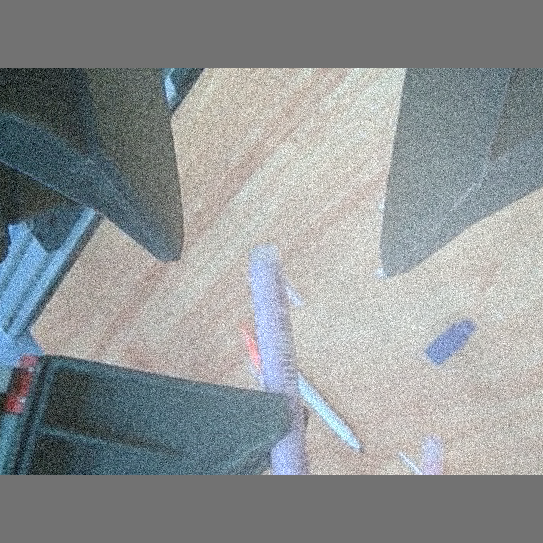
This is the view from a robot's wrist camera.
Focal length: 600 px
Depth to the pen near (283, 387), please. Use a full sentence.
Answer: Relative to the camera, the pen near (283, 387) sits at a depth of 0.176 m.
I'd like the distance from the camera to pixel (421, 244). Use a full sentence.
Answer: The estimated depth of pixel (421, 244) from the camera is 0.127 m.
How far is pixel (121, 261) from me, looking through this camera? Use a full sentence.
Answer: The depth of pixel (121, 261) is 0.529 m.
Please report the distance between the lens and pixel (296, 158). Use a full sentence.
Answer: The distance between the camera and pixel (296, 158) comes out to 0.374 m.
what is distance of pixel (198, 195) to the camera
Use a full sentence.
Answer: Pixel (198, 195) lies at roughly 0.440 m from the camera.
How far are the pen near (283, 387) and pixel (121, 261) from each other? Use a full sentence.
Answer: Going straight from the pen near (283, 387) to pixel (121, 261) covers 0.380 m.
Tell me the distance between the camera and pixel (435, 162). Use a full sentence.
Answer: The depth of pixel (435, 162) is 0.107 m.
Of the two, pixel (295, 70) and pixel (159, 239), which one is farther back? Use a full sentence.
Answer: Ranking pixel (295, 70) and pixel (159, 239) by depth, the farther comes out as pixel (295, 70).
